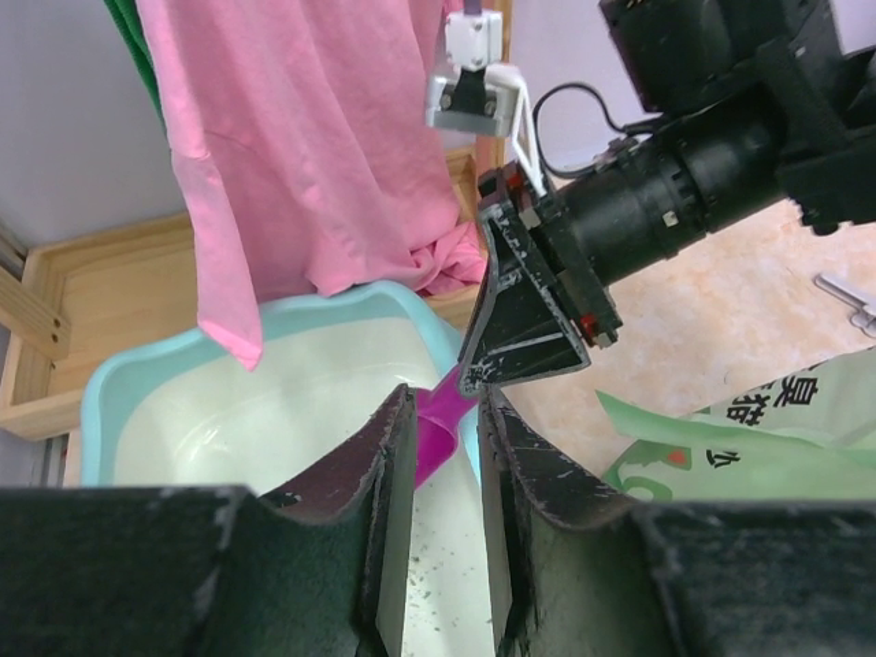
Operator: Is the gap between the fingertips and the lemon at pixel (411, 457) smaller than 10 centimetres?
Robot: I'd need a view that shows the lemon, and this one doesn't.
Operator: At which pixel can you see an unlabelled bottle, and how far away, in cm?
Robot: No unlabelled bottle in view, so I can't say.
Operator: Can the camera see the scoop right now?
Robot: yes
